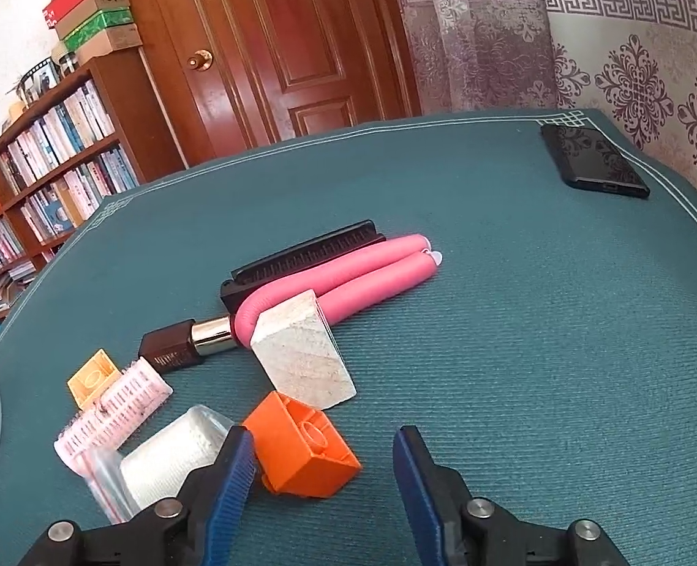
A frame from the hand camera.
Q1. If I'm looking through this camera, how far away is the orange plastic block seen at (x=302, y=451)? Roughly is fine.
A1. That's 4 inches.

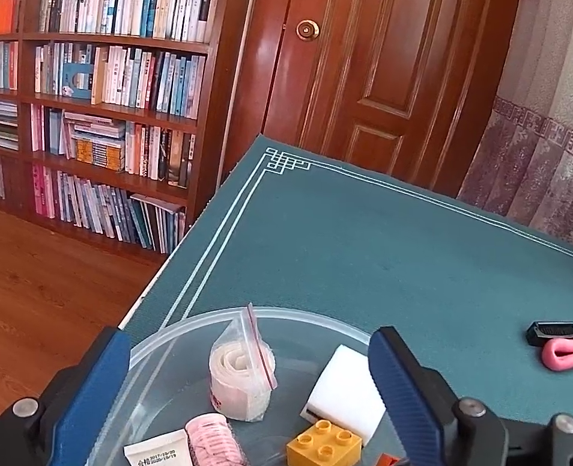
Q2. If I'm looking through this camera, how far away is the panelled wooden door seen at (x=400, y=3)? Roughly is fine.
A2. That's 38 inches.

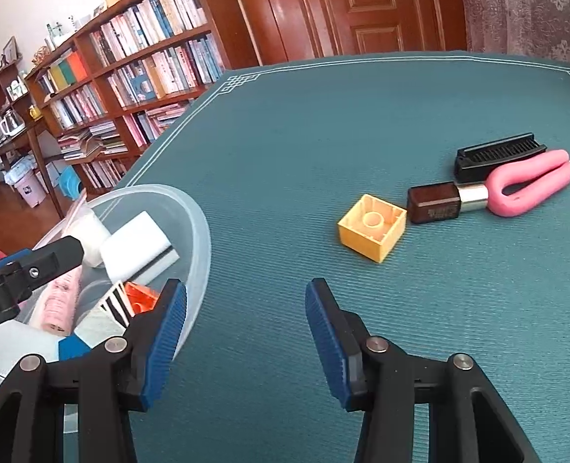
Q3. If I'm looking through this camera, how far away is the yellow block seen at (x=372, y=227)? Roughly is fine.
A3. That's 7 inches.

